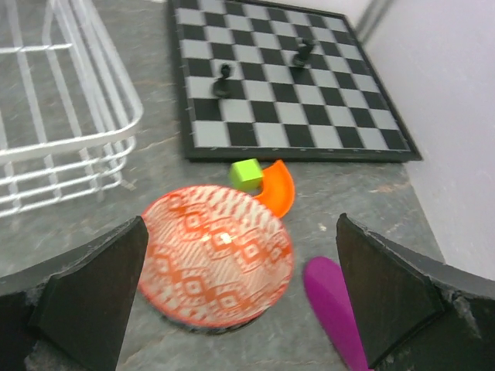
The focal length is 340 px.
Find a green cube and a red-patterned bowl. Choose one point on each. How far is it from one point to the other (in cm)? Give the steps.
Green cube: at (247, 174), depth ≈ 34.2 cm
Red-patterned bowl: at (216, 255), depth ≈ 28.4 cm
Offset across the image ≈ 7.6 cm
Depth offset = 34.2 - 28.4 = 5.8 cm
Straight-line distance = √(offset across the image² + depth offset²) = √(7.6² + 5.8²) = 9.6 cm
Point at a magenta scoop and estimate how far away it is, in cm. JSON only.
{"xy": [332, 301], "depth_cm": 30.1}
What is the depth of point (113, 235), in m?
0.116
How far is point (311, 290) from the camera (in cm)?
31.4
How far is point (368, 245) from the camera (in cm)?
11.1
